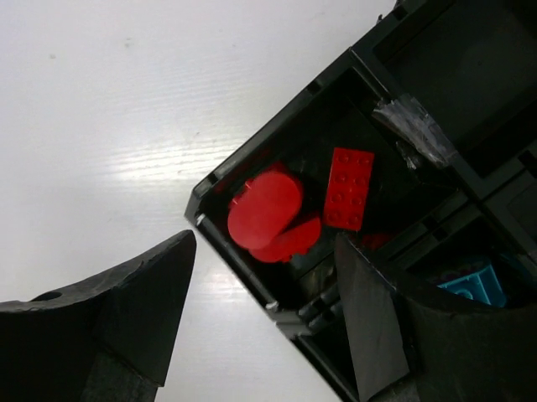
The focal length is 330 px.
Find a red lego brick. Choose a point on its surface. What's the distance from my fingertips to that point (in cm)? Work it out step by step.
Where the fingertips would meet: at (263, 240), depth ≈ 14.9 cm
Red lego brick: at (347, 188), depth ≈ 25.8 cm
Forward = object depth - fingertip depth = 25.8 - 14.9 = 10.9 cm
Right of the fingertips ≈ 6.2 cm
Down from the fingertips ≈ -2.7 cm
Straight-line distance = sqrt(forward^2 + right^2 + down^2) = sqrt(10.9^2 + 6.2^2 + (-2.7)^2) = 12.8 cm
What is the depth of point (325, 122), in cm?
27.8
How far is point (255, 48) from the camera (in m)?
0.282
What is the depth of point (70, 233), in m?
0.333
